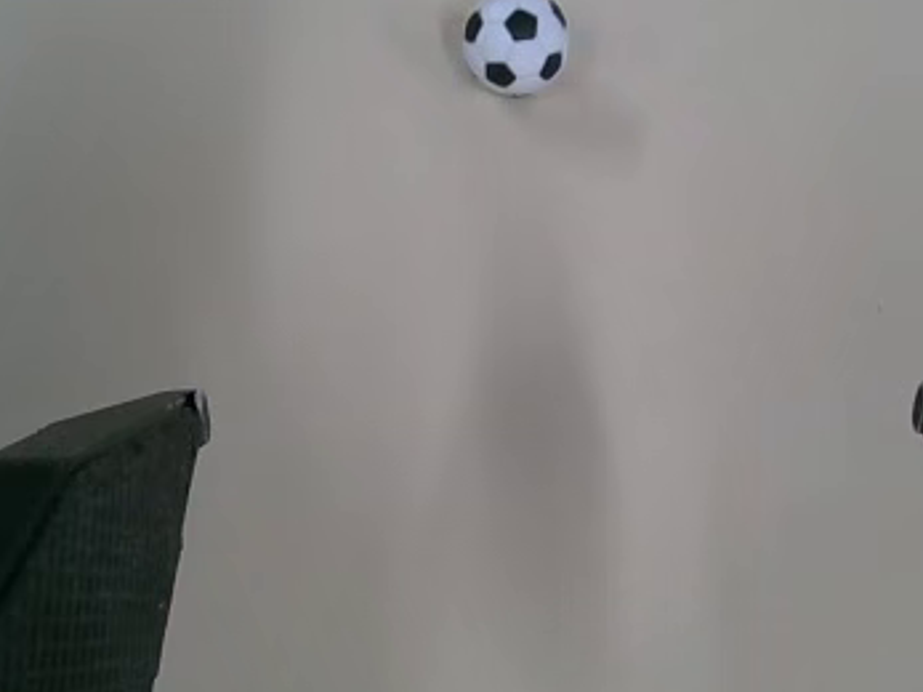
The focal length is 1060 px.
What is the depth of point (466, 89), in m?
0.24
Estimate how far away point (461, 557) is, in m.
0.17
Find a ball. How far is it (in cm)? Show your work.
Pixel: (517, 27)
Edges: (464, 39), (567, 39)
Apparent size = 567 − 464 = 103 px
Physical size ≈ 2.2 cm
Depth = focal length × physical size / apparent size = 1060 × 2.2 / 103 = 22.6 cm
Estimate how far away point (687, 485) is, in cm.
18.9
